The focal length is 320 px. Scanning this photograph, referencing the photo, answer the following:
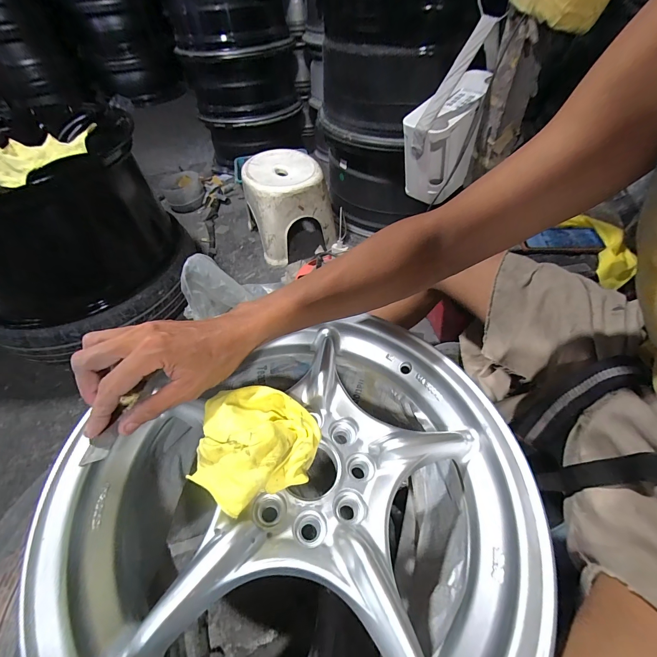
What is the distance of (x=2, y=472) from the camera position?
2.039 feet

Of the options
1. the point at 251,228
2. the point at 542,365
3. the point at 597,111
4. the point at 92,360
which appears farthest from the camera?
the point at 251,228

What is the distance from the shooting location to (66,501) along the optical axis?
0.244 metres

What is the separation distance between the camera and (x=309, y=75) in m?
1.217

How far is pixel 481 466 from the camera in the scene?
327 millimetres

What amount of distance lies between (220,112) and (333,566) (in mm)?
1302

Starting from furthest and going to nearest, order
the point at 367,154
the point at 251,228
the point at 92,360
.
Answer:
1. the point at 251,228
2. the point at 367,154
3. the point at 92,360

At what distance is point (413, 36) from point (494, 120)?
10.15 inches

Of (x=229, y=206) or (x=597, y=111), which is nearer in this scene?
(x=597, y=111)

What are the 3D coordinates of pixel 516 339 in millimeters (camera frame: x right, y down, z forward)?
(280, 16, 473)

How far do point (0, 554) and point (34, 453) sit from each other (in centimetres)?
30.6

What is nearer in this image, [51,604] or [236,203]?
[51,604]

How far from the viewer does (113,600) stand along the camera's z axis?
23.1 cm

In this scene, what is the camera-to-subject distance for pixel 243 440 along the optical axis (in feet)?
0.884

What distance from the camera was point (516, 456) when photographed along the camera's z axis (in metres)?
0.314

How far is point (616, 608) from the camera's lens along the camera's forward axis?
23.9 cm

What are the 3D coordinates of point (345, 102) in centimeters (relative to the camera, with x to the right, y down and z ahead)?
(4.3, -56.5, 79.4)

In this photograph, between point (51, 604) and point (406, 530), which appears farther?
point (406, 530)

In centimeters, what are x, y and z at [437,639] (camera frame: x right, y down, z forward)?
(9.1, 26.0, 26.5)

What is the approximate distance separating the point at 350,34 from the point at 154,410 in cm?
82.0

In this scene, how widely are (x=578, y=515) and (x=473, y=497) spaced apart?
123 millimetres

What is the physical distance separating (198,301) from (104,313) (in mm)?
217

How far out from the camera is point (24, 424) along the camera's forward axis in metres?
0.680
